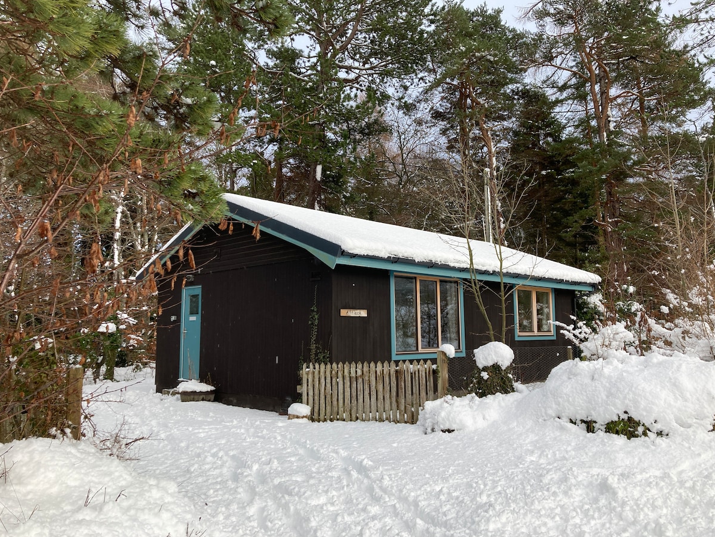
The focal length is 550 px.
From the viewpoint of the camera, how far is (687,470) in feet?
15.9

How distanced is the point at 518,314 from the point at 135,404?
29.4 feet

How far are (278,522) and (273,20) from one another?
4.72 m

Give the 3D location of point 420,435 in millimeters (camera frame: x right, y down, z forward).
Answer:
(803, 2113, 6999)

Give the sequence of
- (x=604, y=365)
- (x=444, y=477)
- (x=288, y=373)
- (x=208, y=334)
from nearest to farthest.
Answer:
(x=444, y=477) < (x=604, y=365) < (x=288, y=373) < (x=208, y=334)

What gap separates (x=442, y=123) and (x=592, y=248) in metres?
8.98

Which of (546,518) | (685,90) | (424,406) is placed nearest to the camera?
(546,518)

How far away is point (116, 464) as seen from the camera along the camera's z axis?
4.65 metres

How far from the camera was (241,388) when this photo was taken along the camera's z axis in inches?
430

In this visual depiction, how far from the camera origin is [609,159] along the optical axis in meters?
22.0

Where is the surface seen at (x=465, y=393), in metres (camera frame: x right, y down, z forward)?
(2.02, 2.34, 10.31)

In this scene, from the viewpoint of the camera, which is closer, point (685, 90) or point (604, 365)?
point (604, 365)

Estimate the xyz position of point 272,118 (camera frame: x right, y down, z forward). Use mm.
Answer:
(-2881, -5043, 18581)

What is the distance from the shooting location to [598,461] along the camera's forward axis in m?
5.18

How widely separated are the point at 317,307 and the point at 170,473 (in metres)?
4.42

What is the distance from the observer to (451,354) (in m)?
8.19

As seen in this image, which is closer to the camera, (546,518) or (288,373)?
(546,518)

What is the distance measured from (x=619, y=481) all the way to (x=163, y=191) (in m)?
4.67

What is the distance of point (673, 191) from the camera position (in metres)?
11.3

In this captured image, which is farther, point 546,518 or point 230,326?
point 230,326

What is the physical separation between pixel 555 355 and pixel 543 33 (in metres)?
16.7

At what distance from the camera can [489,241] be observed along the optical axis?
64.3ft

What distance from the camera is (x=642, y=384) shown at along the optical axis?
230 inches
